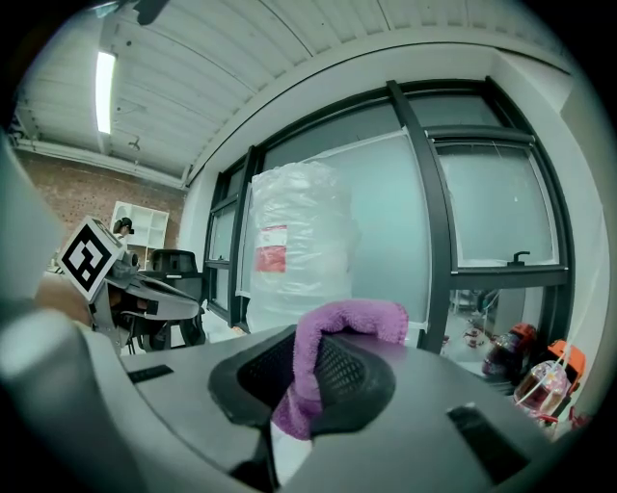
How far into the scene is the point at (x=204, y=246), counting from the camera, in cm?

187.3 cm

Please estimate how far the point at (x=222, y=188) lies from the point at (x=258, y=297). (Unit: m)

2.434 m

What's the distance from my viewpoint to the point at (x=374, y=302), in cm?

8.3 cm

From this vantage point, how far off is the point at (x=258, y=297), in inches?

11.9 in

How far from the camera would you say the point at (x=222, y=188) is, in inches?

80.0 in

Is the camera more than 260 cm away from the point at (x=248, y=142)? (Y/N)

N

